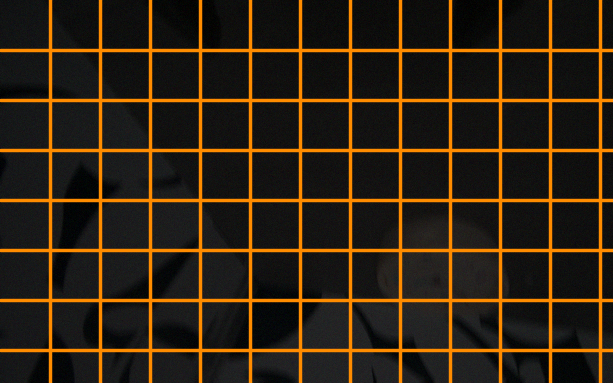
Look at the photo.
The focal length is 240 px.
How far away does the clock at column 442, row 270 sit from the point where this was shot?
Approximately 225 millimetres.
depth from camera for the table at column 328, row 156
Approximately 217 millimetres.
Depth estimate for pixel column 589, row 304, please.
Approximately 254 millimetres.
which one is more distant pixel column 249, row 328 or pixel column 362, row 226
Pixel column 249, row 328.
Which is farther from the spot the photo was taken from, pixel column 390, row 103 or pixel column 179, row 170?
Pixel column 179, row 170.
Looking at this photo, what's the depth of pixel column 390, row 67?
Approximately 151 millimetres.
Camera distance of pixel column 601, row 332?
Approximately 289 millimetres.
